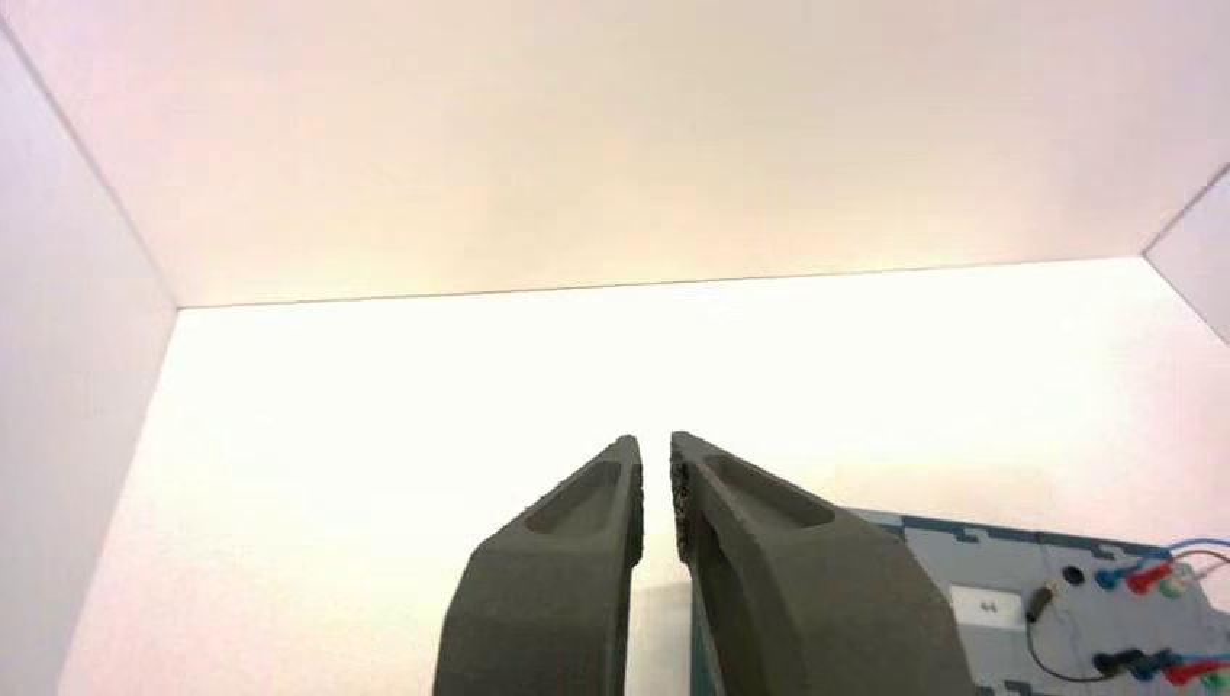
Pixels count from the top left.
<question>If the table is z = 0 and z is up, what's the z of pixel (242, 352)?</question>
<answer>Its height is 0.0 centimeters.</answer>
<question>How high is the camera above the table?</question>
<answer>The camera is at 48.8 centimeters.</answer>
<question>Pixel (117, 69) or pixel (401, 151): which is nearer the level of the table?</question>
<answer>It's pixel (401, 151).</answer>
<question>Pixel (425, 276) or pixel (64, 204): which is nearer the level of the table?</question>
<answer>Pixel (425, 276) is lower.</answer>
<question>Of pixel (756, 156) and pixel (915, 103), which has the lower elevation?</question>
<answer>It's pixel (756, 156).</answer>
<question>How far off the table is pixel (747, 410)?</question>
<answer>Its height is 0.0 centimeters.</answer>
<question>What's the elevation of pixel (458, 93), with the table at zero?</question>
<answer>Its height is 20.9 centimeters.</answer>
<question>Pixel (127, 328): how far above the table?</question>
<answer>Its height is 4.5 centimeters.</answer>
